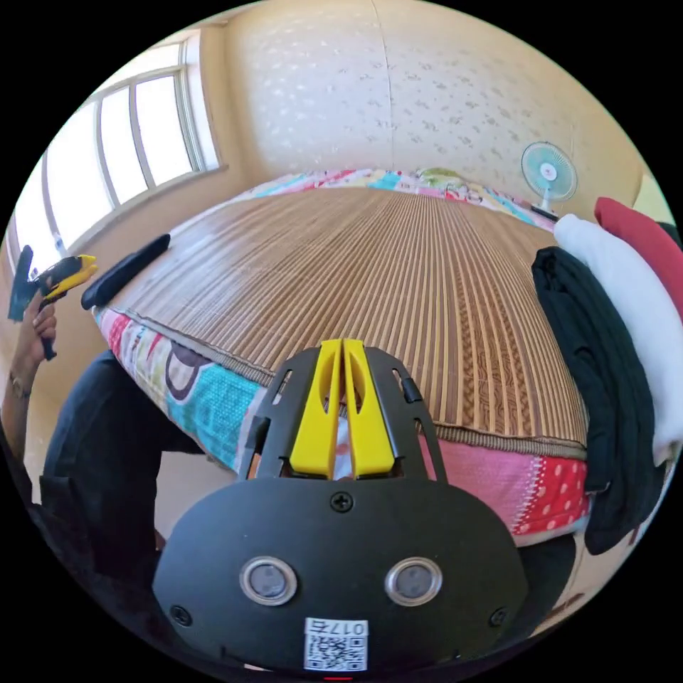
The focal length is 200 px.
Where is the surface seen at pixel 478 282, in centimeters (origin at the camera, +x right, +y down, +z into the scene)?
(19.3, -9.4, 23.6)

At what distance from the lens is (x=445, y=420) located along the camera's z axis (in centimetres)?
13.1

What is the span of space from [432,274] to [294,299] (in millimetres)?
190

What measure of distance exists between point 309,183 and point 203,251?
89.0cm

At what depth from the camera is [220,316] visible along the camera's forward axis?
0.766 ft

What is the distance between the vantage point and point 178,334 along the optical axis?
221 millimetres

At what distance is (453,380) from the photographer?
15.2 cm

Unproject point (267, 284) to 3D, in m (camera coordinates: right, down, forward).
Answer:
(-0.108, -0.092, 0.267)

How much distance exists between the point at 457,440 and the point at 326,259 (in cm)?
29.4

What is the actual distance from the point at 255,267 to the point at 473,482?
394 mm

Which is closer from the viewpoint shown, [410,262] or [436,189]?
[410,262]

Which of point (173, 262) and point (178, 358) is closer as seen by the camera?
point (178, 358)

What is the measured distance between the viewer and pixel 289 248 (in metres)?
0.341

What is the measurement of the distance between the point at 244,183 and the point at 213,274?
2004 mm

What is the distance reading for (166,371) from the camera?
19.1 cm

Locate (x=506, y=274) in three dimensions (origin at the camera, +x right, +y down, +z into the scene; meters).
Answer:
(0.273, -0.124, 0.251)

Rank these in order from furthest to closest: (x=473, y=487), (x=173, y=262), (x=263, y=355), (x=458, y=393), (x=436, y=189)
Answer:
(x=436, y=189) > (x=173, y=262) > (x=263, y=355) > (x=458, y=393) > (x=473, y=487)

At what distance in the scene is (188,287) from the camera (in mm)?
302

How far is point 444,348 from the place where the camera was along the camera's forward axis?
0.173 metres

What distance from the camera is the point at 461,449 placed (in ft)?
0.381

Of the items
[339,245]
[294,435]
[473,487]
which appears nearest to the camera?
[294,435]

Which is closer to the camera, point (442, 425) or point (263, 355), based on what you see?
point (442, 425)

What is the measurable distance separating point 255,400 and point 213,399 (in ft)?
0.157
